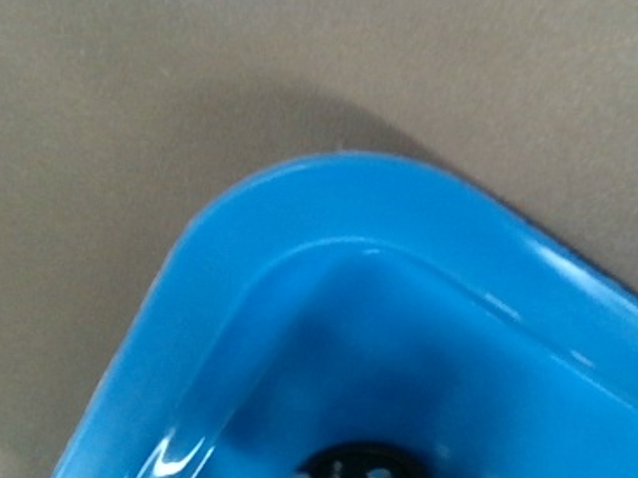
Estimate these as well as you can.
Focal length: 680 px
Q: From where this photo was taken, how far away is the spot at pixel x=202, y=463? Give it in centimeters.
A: It's roughly 15.9 centimeters from the lens.
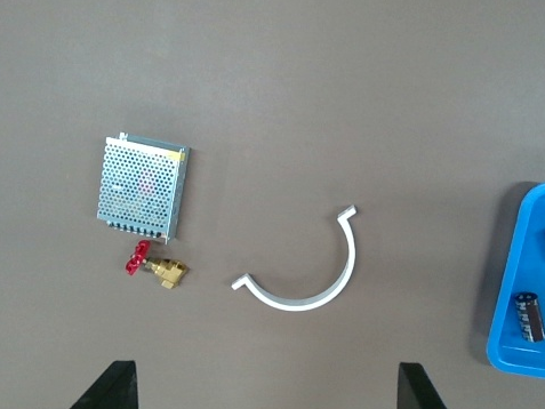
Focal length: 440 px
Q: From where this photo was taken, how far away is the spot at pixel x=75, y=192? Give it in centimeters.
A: It's roughly 63.6 centimeters from the lens.
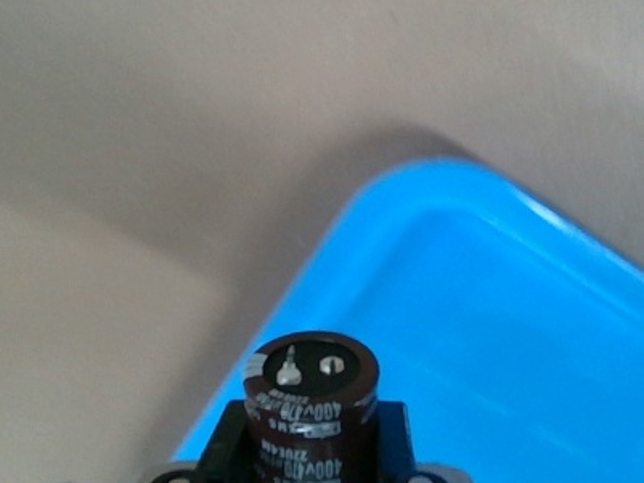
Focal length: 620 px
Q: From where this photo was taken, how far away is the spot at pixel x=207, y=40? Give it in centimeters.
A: It's roughly 21.8 centimeters from the lens.
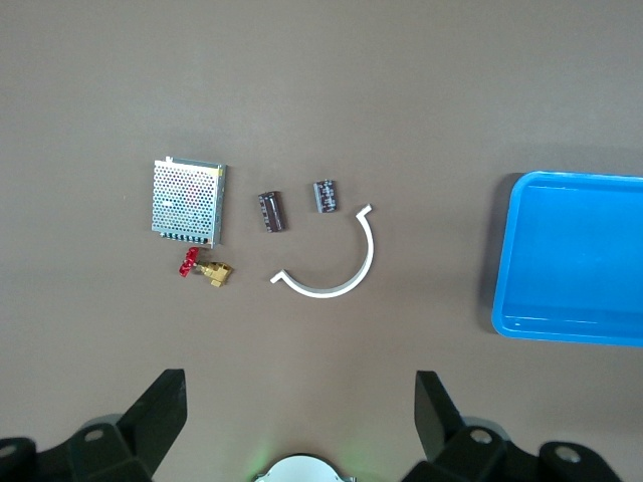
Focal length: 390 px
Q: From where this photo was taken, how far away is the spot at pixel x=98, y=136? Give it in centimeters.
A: It's roughly 61.7 centimeters from the lens.
